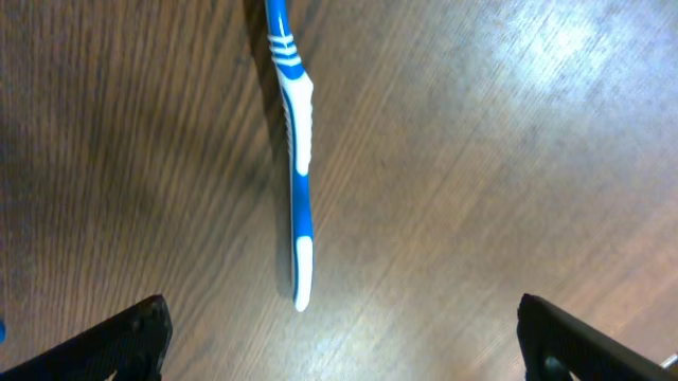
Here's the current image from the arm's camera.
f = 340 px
pointing at the blue-and-white handle at (292, 77): required horizontal and vertical move Answer: 1 inch to the left, then 2 inches up.
